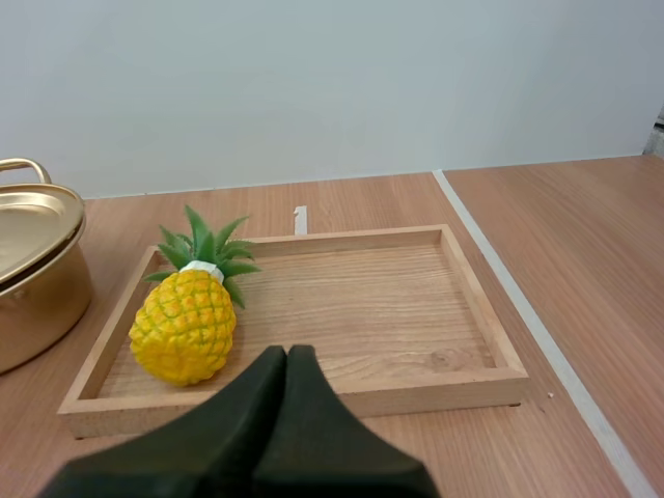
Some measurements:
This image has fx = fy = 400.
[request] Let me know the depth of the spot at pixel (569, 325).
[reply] It's about 0.280 metres away.
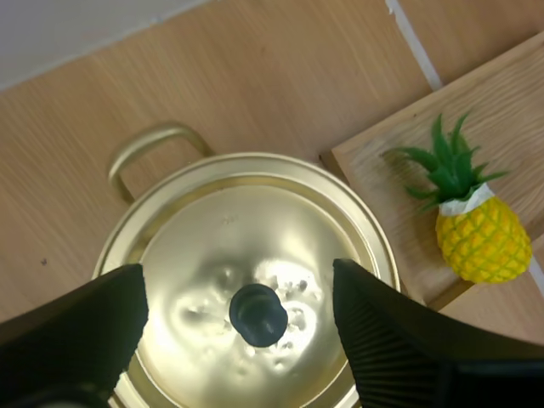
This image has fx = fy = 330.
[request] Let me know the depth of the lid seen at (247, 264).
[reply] It's about 0.178 metres away.
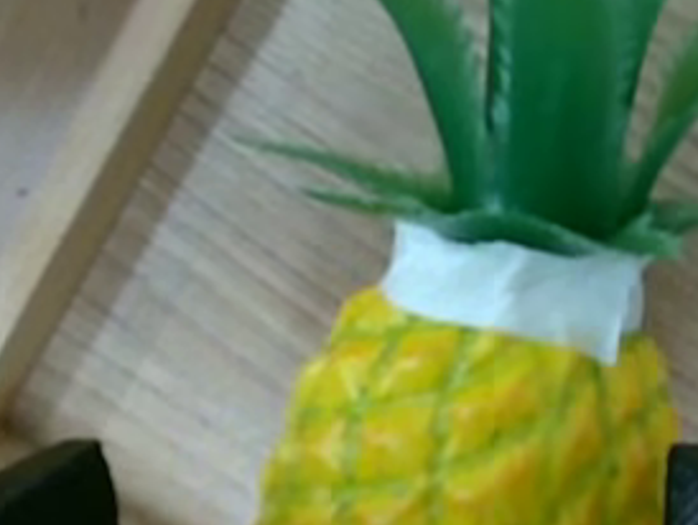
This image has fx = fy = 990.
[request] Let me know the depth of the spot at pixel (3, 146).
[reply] It's about 0.196 metres away.
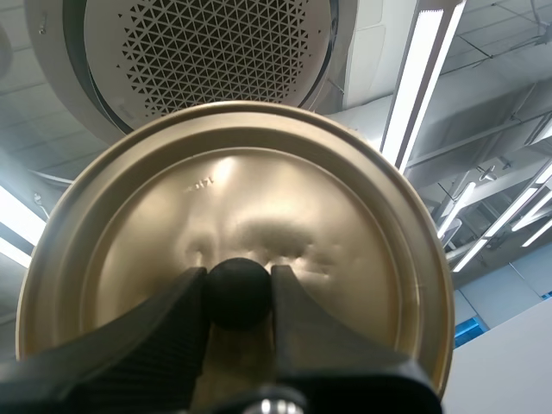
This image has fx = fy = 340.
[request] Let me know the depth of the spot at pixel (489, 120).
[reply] It's about 2.246 metres away.
